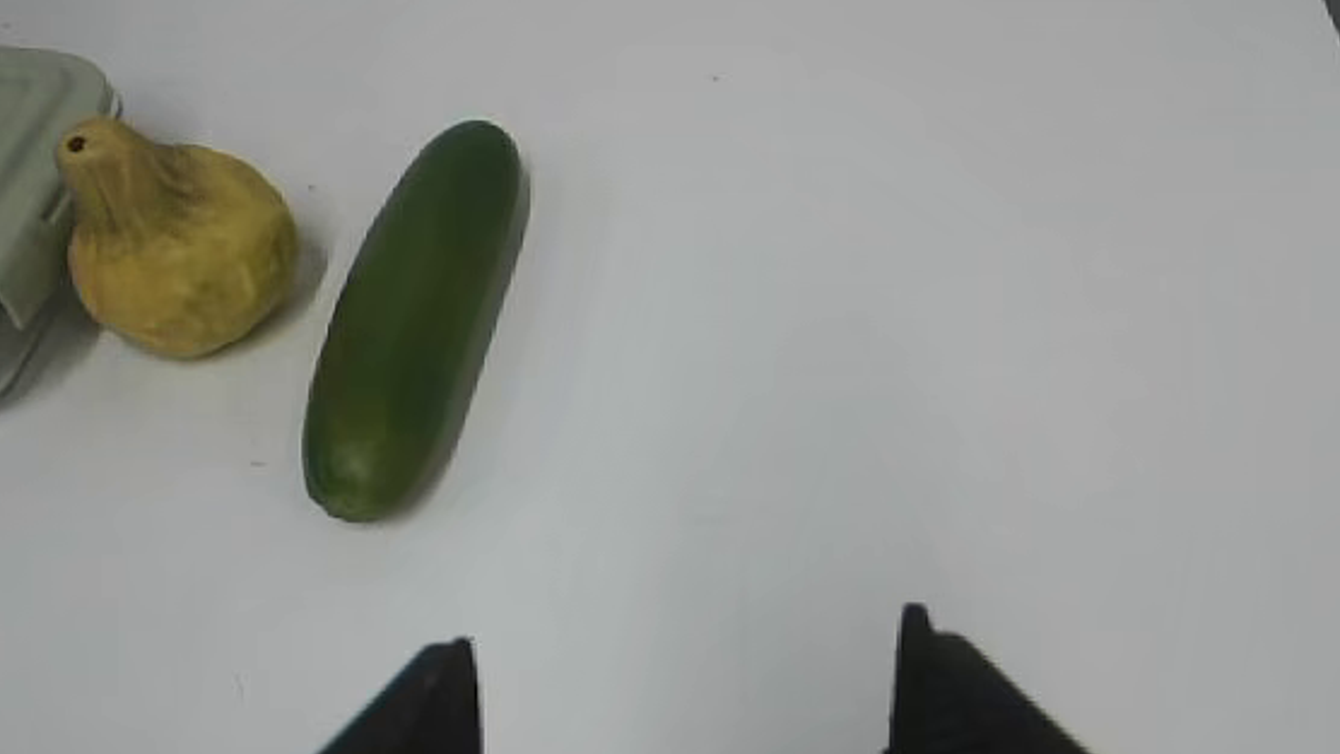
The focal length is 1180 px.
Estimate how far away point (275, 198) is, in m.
0.421
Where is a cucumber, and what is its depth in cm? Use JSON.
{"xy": [418, 314], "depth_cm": 40.2}
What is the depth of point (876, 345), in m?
0.449
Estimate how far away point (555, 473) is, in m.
0.413
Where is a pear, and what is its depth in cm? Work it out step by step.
Position in the image: (177, 237)
Opposite edges: (135, 342), (199, 145)
Apparent span = sqrt((199 - 135)^2 + (342 - 145)^2) = 207 px
True span: about 7.1 cm
Distance = focal length * true span / apparent span = 1180 * 7.1 / 207 = 40.5 cm
